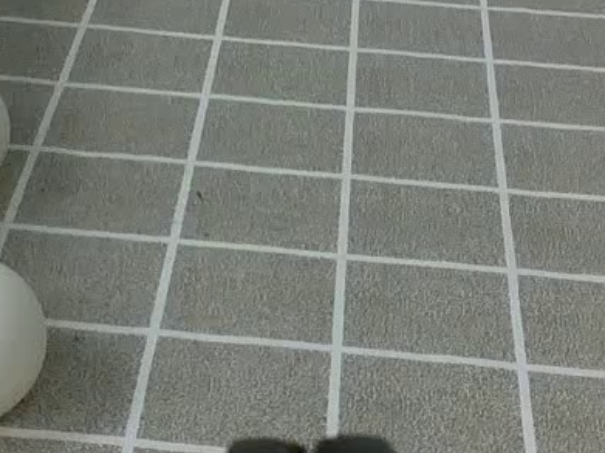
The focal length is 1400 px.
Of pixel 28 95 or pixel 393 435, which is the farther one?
pixel 28 95

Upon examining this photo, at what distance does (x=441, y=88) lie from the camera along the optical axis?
465mm

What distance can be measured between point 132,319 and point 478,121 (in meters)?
0.14

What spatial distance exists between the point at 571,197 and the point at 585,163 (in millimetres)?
19

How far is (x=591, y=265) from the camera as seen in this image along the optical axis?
0.39 meters

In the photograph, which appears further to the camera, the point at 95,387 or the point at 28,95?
the point at 28,95

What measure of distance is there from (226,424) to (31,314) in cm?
5.4

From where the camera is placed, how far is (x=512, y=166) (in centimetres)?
43.0

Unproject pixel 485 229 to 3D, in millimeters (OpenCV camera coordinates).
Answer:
(52, 1, 405)

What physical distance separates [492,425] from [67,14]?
233 millimetres

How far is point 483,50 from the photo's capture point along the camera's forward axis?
0.49 m

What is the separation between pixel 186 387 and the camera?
1.142 feet

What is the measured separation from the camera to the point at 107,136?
433 millimetres

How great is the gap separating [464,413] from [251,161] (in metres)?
0.12

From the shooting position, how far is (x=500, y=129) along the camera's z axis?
44.8cm

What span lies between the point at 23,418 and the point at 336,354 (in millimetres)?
80

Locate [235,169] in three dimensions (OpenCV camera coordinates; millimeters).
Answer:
(-20, -17, 423)

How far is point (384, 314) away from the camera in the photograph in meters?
0.37

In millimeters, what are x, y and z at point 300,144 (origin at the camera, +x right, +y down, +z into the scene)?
(0, -25, 433)

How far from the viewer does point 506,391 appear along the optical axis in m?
0.35
